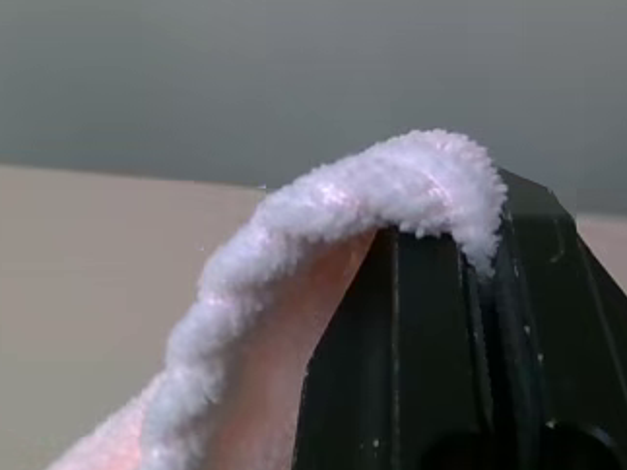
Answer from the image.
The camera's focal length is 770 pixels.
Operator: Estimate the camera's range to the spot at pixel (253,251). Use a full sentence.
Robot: The spot at pixel (253,251) is at a depth of 8.0 cm.
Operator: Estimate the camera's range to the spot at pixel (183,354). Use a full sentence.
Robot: The spot at pixel (183,354) is at a depth of 8.3 cm.
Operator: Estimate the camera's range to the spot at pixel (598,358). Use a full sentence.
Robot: The spot at pixel (598,358) is at a depth of 6.4 cm.
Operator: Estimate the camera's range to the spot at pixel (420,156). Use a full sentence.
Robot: The spot at pixel (420,156) is at a depth of 8.0 cm.
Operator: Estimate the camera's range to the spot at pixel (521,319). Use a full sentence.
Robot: The spot at pixel (521,319) is at a depth of 6.7 cm.
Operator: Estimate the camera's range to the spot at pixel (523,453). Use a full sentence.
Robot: The spot at pixel (523,453) is at a depth of 6.3 cm.
